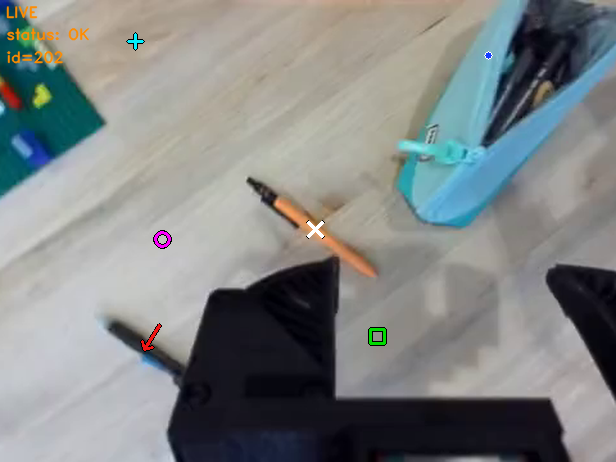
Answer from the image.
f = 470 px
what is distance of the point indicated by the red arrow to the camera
0.415 meters
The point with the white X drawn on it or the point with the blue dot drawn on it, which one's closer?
The point with the blue dot drawn on it
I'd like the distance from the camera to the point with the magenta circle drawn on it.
0.431 meters
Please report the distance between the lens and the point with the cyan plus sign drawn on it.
0.457 meters
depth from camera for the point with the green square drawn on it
0.412 meters
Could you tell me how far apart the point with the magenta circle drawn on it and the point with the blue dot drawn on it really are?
0.315 meters
